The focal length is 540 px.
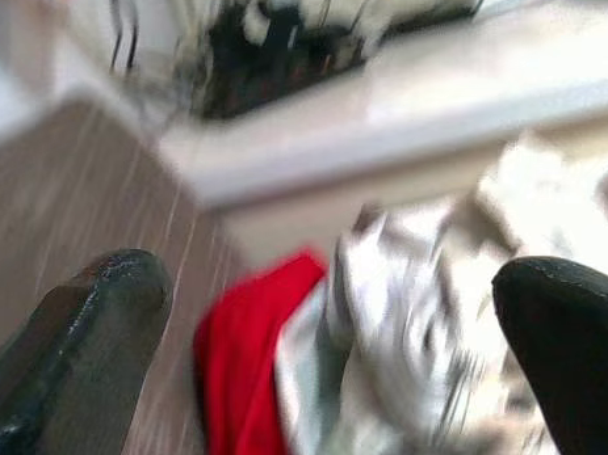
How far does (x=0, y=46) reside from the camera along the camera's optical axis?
1.286ft

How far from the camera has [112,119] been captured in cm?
43.2

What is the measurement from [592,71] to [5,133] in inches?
18.93

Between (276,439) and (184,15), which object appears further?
(184,15)

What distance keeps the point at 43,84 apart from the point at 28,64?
2.1 centimetres

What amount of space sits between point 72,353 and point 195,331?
339 millimetres

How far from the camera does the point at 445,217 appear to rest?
43.8 cm

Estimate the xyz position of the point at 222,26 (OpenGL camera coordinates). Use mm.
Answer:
(-122, 300, -791)

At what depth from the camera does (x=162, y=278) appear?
100 millimetres

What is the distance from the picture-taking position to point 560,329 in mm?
84

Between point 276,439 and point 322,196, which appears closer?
point 276,439

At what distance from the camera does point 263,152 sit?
0.529 m

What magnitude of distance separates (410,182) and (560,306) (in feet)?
1.484

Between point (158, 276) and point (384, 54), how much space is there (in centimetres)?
74.9

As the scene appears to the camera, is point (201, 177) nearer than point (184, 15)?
Yes

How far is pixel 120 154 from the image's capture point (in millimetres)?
419

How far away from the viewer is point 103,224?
0.360 m

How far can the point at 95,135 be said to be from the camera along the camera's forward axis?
40.4 centimetres

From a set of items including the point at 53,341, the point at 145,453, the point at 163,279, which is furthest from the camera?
the point at 145,453

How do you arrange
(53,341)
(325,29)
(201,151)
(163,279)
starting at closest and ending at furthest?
1. (53,341)
2. (163,279)
3. (201,151)
4. (325,29)

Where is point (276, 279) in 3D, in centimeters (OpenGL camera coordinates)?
(-2.2, -4.1, -42.2)

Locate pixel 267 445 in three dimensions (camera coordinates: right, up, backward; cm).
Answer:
(-2.2, -12.8, -31.5)

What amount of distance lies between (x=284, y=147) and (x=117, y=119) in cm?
16.1
